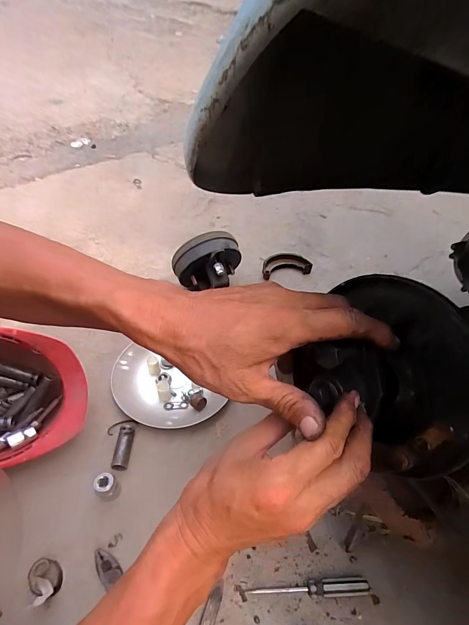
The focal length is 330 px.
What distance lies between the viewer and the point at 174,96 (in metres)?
2.264

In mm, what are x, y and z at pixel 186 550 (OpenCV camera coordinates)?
(-33, 166, 201)

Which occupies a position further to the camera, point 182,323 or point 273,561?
point 273,561

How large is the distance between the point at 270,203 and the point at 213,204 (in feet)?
0.678

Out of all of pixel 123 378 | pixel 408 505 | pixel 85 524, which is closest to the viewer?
pixel 408 505

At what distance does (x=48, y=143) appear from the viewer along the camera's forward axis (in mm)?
1573

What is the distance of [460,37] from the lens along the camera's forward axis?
0.223 meters

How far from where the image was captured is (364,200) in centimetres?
131.3

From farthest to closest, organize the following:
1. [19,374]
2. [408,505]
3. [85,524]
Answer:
1. [19,374]
2. [85,524]
3. [408,505]

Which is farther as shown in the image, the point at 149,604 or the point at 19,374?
the point at 19,374

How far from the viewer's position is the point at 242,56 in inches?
8.57

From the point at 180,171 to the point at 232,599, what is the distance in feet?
4.598

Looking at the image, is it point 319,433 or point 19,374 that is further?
point 19,374

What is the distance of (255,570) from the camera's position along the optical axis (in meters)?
0.437

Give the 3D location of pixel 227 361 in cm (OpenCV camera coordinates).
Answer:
(-0.4, 3.6, 21.7)

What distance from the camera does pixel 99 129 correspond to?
1.681 metres

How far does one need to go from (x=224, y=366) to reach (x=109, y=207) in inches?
46.31

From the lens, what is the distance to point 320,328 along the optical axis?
0.215 meters

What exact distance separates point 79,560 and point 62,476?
14.0cm

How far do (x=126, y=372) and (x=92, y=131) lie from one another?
1395 millimetres

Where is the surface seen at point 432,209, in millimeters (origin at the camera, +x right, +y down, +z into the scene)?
(716, -344, 1251)

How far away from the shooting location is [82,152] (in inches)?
60.00

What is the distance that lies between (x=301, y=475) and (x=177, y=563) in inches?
4.17
